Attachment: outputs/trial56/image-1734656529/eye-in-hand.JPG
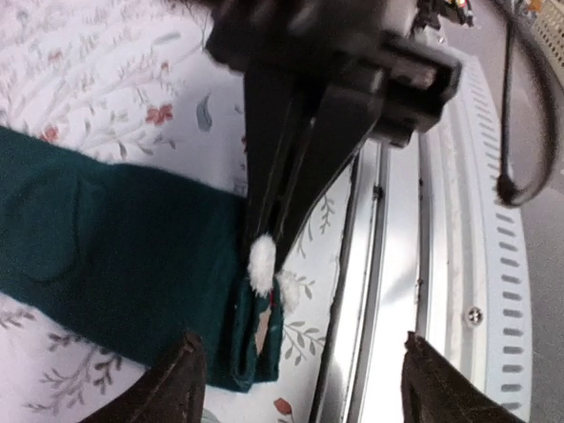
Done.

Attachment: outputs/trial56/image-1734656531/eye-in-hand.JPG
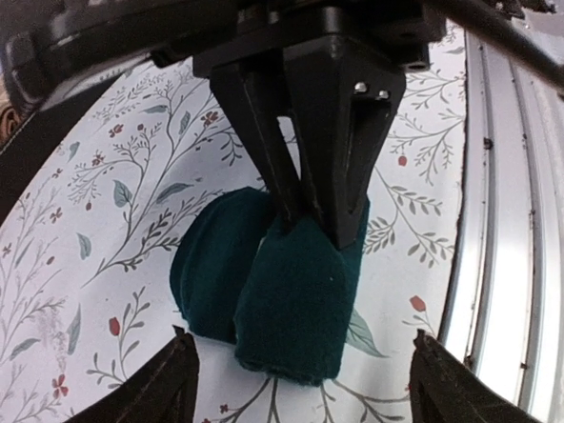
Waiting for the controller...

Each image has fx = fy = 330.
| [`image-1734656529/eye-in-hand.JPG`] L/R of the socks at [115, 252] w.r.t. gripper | left |
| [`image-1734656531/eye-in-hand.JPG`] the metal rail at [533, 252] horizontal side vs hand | right |
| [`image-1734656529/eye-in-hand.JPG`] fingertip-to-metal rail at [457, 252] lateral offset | right 8.9 centimeters |
